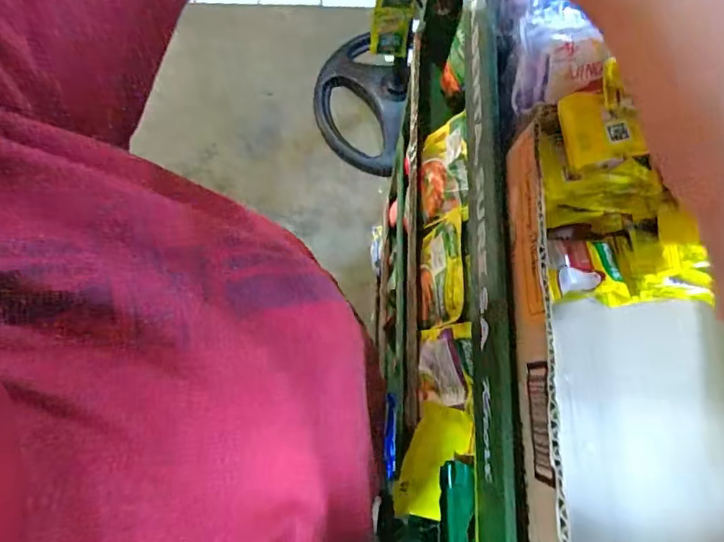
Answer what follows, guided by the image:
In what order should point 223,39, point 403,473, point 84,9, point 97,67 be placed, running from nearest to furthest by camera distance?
point 84,9
point 97,67
point 403,473
point 223,39

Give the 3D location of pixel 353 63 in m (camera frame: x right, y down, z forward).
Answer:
(-0.023, -0.589, 1.460)

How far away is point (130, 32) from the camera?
8.69 inches

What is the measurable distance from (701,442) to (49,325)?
326 mm

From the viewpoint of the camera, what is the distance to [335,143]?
4.751 feet

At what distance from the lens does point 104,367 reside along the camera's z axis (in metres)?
0.205

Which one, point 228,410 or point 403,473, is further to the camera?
point 403,473

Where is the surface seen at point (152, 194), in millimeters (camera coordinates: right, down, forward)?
(-90, -33, 221)

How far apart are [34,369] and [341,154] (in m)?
1.320

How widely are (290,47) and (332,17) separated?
15.8cm

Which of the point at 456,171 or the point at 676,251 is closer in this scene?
the point at 676,251

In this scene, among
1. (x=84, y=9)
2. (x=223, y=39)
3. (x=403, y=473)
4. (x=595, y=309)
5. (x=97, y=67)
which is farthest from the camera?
(x=223, y=39)

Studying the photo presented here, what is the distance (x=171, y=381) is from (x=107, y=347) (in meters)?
0.031

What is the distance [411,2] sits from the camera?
29.05 inches

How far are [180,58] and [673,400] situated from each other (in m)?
1.344

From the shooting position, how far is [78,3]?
0.205 meters

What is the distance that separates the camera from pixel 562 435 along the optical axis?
0.897ft

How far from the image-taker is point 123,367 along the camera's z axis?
0.692 ft

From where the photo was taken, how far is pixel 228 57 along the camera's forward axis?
4.490ft

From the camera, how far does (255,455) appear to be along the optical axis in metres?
0.248

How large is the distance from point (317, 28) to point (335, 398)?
1433 millimetres

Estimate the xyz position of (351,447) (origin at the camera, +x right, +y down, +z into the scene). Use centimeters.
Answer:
(-0.6, 10.1, 29.4)

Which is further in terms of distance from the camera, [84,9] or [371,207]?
[371,207]
